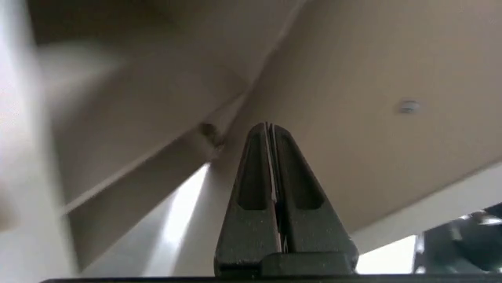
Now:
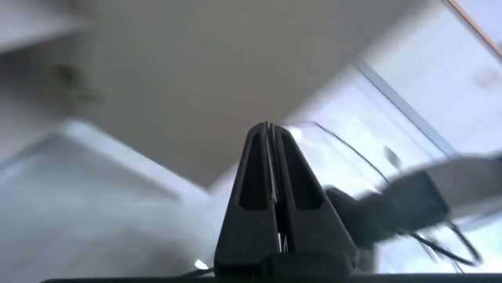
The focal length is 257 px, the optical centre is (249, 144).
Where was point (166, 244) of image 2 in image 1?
out of view
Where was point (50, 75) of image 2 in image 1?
[195, 135]
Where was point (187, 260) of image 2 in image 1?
out of view
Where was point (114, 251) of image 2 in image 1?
out of view
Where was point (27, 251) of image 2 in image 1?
out of view
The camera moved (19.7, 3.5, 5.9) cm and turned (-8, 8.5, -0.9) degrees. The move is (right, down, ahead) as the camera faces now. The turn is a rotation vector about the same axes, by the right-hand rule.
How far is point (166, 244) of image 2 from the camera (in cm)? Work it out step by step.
Match in image 1: out of view, so can't triangulate
Depth by eye: about 71.5 cm
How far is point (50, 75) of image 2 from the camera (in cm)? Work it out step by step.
Match in image 1: (195, 135)
Lens distortion: small
With the camera's turn undone = (195, 135) rotated by (8, -8.5, 0.9) degrees = (153, 96)
Shift in x = 153 - 50 = 103 px
Pixels from centre = 153 - 249 = -96 px
Depth = (focal length * move right - pixels from centre * move ahead) / shift = (257 * 19.7 - (-96) * 5.9) / 103 = (5062.9 - (-566.4)) / 103 = 5629.3 / 103 = 54.7 cm
